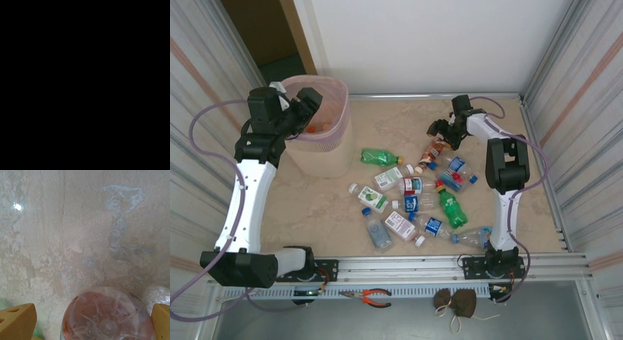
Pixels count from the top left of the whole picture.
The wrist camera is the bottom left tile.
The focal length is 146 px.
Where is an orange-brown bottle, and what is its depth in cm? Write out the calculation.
Pixel: (106, 319)
Edges: (63, 317), (150, 317)
Span in the image = 150 − 63 = 87 px
True span ≈ 5.9 cm
Distance from the camera = focal length × true span ÷ span in the image = 146 × 5.9 ÷ 87 = 9.9 cm
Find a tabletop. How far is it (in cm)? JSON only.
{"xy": [86, 225], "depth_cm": 12.3}
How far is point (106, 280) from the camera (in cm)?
12.9
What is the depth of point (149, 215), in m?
0.095
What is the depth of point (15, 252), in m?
0.193
